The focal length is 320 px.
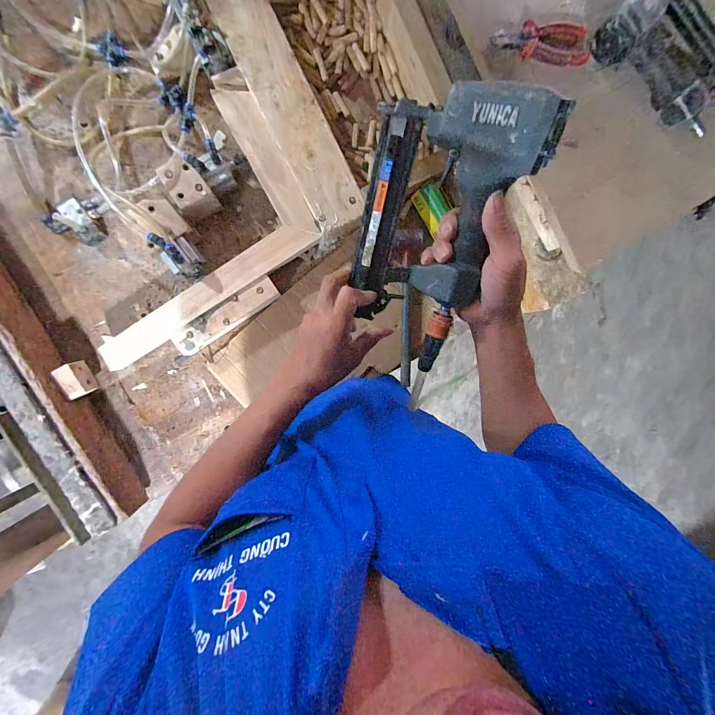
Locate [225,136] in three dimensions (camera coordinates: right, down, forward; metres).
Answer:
(-0.255, -0.426, 0.615)

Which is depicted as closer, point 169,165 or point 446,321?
point 446,321

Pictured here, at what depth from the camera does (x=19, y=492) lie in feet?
3.354

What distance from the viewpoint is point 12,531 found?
73.6 cm

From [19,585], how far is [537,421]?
2253 millimetres

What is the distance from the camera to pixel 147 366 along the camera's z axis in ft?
2.051

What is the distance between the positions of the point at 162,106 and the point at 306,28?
30.5 centimetres

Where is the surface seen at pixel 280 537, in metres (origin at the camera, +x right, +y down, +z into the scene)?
(-0.058, 0.136, 0.242)

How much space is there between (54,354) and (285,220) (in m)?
0.489

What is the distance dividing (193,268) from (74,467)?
39.7 cm

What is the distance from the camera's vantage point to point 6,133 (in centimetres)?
54.5

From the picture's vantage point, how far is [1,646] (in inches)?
59.59

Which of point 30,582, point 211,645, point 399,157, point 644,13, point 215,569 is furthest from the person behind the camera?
point 30,582

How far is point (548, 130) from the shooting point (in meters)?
0.276

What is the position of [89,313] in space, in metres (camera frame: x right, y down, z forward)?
(-0.508, -0.084, 0.605)

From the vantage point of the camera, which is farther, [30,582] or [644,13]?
[30,582]

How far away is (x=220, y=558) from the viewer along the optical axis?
25.4 centimetres

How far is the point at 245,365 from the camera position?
0.641 meters

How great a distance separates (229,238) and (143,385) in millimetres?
333

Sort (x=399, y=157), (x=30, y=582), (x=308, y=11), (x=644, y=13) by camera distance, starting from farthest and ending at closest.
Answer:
(x=30, y=582), (x=308, y=11), (x=644, y=13), (x=399, y=157)

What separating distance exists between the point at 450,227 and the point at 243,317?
0.419 m

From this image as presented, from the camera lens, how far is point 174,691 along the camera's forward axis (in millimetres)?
185

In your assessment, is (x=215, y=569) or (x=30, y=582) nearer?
(x=215, y=569)
